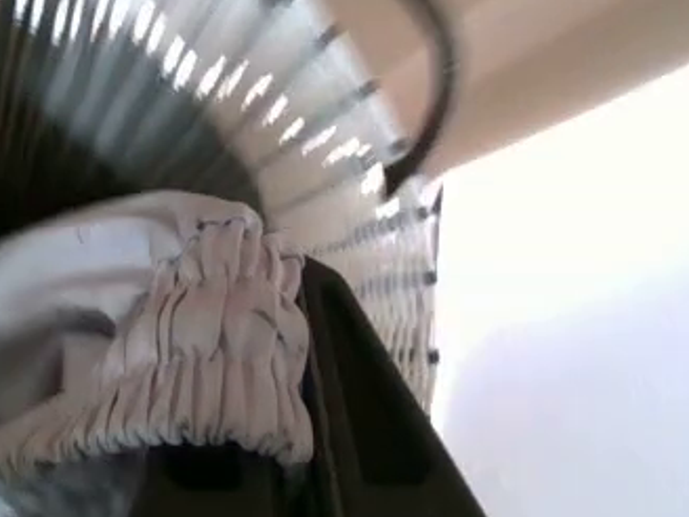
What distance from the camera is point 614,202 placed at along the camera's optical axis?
82.5cm

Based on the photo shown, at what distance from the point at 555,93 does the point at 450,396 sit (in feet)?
1.25

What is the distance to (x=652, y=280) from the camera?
2.493 ft

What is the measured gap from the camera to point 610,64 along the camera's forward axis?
83.5 centimetres

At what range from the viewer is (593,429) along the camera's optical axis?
735 millimetres

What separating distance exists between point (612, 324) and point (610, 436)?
4.62 inches

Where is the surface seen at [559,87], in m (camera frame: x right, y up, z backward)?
(0.246, 0.199, -0.874)

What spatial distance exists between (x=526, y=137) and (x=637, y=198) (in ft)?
0.58

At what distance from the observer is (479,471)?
792 mm

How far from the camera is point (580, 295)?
0.81 m

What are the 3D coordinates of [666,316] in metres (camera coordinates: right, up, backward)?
(0.311, -0.059, -0.735)

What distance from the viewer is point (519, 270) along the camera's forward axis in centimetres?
87.2

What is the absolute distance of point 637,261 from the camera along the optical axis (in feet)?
2.55

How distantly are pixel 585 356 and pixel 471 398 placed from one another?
0.14 metres

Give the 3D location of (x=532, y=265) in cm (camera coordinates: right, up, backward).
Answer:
(21.7, -1.0, -86.4)

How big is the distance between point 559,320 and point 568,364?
0.05 meters

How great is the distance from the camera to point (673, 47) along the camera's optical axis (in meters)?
0.80

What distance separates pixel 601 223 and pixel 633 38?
19.6 cm
